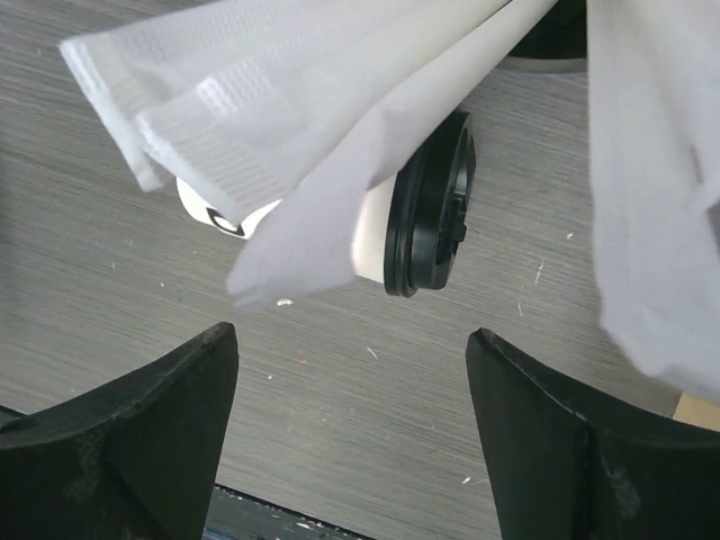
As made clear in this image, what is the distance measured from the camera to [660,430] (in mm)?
70

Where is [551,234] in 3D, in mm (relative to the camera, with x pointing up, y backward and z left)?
(19, -259, -102)

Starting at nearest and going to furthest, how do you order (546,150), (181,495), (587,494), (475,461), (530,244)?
(587,494) < (181,495) < (546,150) < (530,244) < (475,461)

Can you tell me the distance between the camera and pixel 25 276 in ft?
1.10

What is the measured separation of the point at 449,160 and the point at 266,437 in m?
0.27

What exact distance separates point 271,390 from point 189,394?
0.794 feet

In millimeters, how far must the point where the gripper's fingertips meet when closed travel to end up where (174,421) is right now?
62

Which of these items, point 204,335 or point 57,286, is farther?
point 57,286

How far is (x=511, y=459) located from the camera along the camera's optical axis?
0.353 feet

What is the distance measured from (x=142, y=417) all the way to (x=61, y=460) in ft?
0.07

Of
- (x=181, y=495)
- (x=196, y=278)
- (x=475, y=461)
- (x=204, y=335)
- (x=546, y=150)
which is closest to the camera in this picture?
(x=181, y=495)

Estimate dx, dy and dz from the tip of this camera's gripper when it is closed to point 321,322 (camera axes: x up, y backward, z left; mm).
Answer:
(-13, -160, 22)

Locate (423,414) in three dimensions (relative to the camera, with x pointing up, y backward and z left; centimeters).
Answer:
(-9.8, -32.7, -4.3)

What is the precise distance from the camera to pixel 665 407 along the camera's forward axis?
0.959 ft

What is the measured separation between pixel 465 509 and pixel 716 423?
0.18 metres

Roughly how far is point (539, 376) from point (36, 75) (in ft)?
1.00

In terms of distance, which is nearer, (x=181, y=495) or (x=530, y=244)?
(x=181, y=495)

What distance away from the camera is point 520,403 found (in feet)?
0.33

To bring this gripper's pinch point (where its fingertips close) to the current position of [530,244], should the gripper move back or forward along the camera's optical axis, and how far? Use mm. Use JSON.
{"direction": "forward", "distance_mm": 114}

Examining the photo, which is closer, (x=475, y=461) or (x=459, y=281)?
(x=459, y=281)

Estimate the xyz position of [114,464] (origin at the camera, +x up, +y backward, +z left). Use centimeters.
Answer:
(-3.0, -7.5, 3.8)

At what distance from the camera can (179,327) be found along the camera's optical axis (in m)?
0.33

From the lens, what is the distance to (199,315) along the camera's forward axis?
1.063 feet

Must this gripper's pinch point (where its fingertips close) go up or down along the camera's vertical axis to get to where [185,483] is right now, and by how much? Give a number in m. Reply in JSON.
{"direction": "down", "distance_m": 0.027}

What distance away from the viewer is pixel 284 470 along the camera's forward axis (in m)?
0.38

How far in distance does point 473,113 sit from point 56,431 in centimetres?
22.2

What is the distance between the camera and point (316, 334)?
12.37 inches
